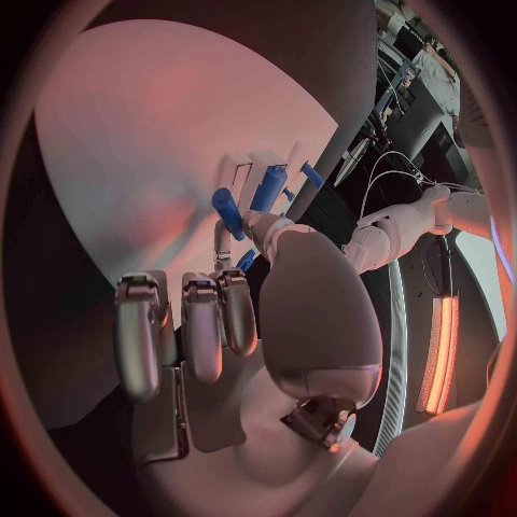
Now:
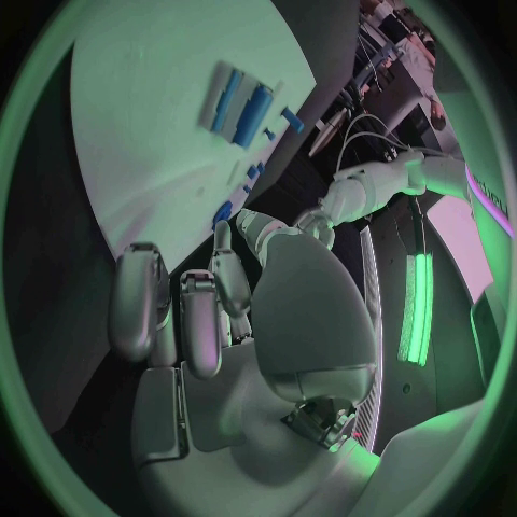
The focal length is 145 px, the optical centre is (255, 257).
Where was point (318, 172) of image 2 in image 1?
[344, 200]
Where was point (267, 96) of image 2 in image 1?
[280, 176]
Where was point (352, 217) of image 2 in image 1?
[376, 266]
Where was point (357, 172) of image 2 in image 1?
[381, 218]
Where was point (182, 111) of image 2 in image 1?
[193, 208]
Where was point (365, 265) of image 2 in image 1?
[393, 299]
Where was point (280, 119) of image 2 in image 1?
[299, 175]
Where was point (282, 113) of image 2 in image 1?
[302, 169]
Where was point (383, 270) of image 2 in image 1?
[411, 303]
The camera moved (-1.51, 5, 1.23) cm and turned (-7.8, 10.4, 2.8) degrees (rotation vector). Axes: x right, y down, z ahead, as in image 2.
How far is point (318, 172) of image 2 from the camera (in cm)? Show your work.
In image 1: (344, 200)
Lens distortion: too large to triangulate
Depth: about 228.2 cm
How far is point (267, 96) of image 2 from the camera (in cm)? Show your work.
In image 1: (280, 176)
Lens distortion: too large to triangulate
Depth: about 11.0 cm
